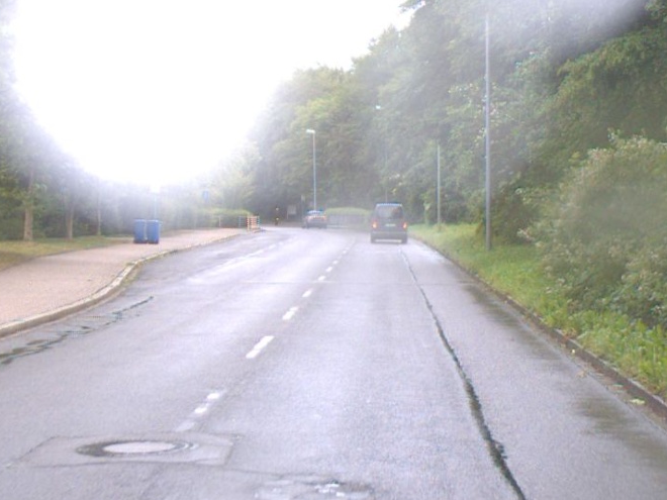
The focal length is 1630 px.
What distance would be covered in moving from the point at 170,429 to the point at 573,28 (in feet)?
106

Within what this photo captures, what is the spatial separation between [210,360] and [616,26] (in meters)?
24.0

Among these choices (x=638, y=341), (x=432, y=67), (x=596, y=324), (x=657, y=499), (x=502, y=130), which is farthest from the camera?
(x=432, y=67)

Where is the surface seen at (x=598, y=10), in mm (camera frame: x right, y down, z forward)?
(6377, -5493, 38859)

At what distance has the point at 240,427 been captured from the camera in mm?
11447

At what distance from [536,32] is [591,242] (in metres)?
23.1

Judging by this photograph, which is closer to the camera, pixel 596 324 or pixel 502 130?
pixel 596 324

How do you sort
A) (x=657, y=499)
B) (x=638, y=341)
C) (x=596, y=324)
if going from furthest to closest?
(x=596, y=324) → (x=638, y=341) → (x=657, y=499)

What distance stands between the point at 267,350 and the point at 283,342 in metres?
1.02

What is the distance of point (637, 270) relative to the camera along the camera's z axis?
19.9m

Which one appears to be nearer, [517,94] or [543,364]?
[543,364]

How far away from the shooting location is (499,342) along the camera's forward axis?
18.9m

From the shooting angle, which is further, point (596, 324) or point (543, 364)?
point (596, 324)

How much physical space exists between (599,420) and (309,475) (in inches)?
123

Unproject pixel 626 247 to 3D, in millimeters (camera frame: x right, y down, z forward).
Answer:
(3646, -20, 20157)

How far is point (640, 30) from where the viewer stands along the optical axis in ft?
121

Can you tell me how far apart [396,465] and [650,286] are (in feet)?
26.2

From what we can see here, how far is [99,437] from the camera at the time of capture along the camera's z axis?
11.1 m

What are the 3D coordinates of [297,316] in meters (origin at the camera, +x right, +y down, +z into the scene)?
(-0.50, 0.89, 23.14)

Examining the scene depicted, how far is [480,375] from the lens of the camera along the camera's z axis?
1519cm

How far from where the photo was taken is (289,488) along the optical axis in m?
9.12

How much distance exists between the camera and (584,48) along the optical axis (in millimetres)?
40213

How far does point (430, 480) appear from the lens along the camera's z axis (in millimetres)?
9259
